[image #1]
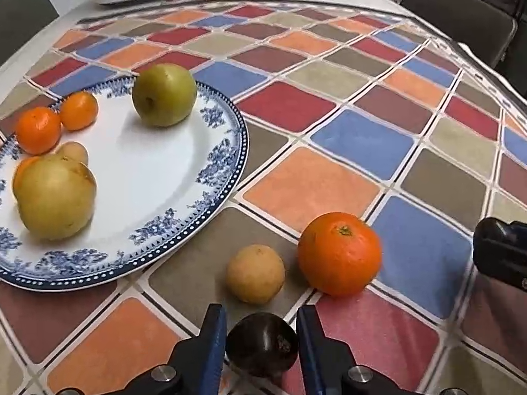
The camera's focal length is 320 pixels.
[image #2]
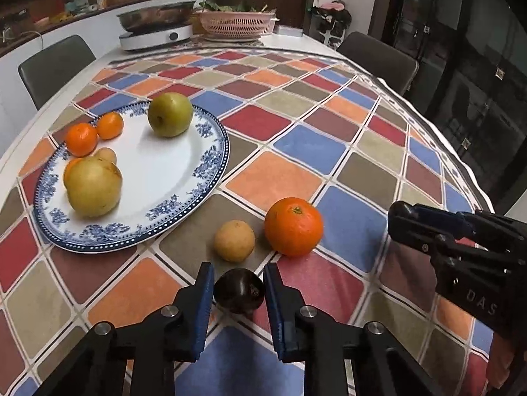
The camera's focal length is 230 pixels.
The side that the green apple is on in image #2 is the left.
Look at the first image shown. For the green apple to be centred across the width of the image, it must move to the right.
